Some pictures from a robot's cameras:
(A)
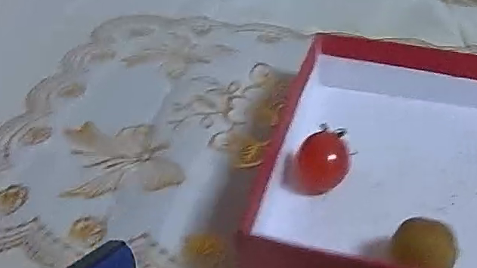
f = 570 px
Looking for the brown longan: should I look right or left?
Right.
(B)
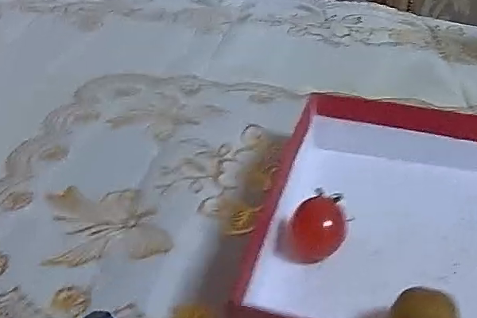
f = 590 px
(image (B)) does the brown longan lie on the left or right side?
Right.
